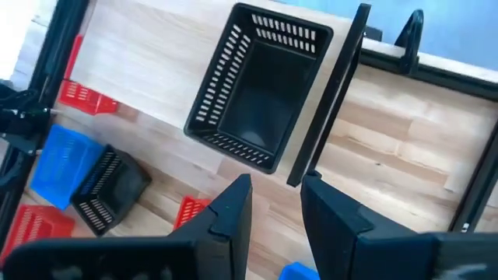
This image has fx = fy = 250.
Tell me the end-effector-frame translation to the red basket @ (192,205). Left 12.0 cm, down 21.2 cm, forward 28.7 cm
